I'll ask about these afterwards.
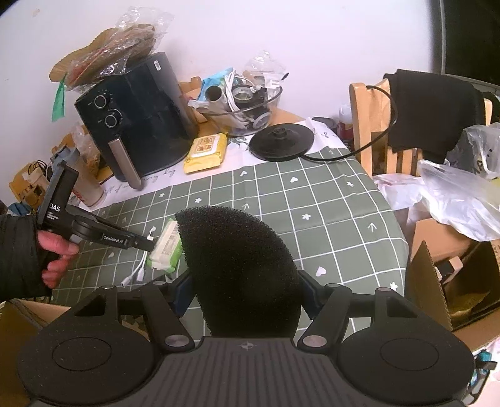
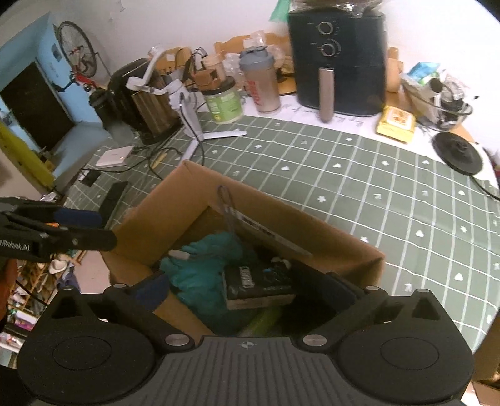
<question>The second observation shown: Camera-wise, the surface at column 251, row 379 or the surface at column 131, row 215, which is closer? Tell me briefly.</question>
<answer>The surface at column 251, row 379 is nearer.</answer>
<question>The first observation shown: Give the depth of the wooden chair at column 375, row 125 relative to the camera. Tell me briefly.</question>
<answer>That's 41 cm.</answer>
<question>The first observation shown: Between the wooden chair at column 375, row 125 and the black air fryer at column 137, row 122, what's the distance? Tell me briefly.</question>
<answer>Looks like 52 cm.</answer>
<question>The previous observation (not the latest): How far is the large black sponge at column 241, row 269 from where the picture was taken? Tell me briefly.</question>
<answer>12 cm or so.</answer>
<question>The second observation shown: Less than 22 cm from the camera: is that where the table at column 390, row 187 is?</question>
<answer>no</answer>
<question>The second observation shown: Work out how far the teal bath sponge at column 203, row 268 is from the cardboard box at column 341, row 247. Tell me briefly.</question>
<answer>Just about 15 cm.</answer>
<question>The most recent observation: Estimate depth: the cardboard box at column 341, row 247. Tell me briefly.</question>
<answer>The cardboard box at column 341, row 247 sits about 20 cm away.</answer>
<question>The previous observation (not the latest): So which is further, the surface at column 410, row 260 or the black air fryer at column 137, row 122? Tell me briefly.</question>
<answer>That would be the black air fryer at column 137, row 122.</answer>
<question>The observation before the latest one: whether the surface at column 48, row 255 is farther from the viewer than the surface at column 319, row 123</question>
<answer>no</answer>
